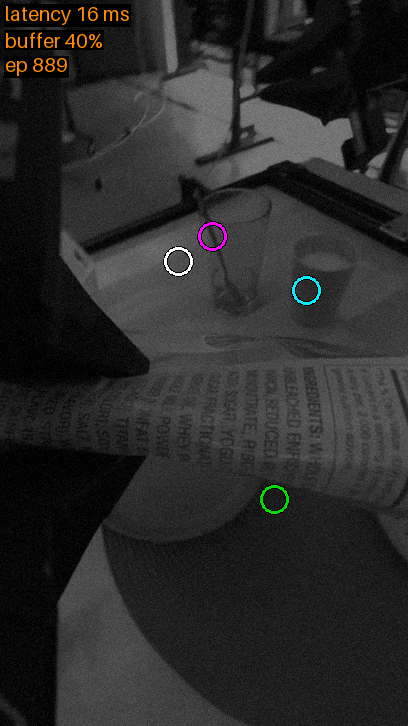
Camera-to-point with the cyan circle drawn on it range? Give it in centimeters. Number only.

45.8

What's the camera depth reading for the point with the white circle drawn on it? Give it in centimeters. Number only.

62.0

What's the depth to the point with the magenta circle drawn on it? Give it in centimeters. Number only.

43.4

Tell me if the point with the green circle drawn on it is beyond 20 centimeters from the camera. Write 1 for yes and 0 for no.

1

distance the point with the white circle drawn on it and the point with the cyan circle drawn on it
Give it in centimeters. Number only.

24.9

